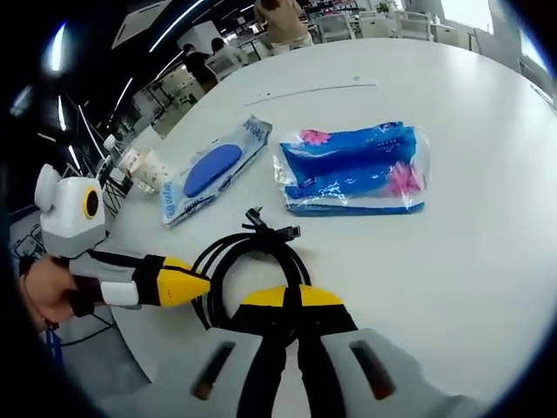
Q: Compare the depth of the spot at pixel (219, 74) and the spot at pixel (211, 304). Which is farther?
A: the spot at pixel (219, 74)
Q: Compare the depth of the spot at pixel (368, 321) and the spot at pixel (386, 198). Which is farther?
A: the spot at pixel (386, 198)
Q: Checking: how far is the spot at pixel (354, 217) from my camera right now?
A: 14.7 cm
Q: distance from camera to the spot at pixel (185, 305)?
A: 15.8 cm
Q: how far away is the spot at pixel (376, 196) from the camera in this shot
A: 14.1 cm
Q: Measure how far the spot at pixel (211, 304) and the spot at pixel (354, 217) are from each other.
A: 14.7 cm
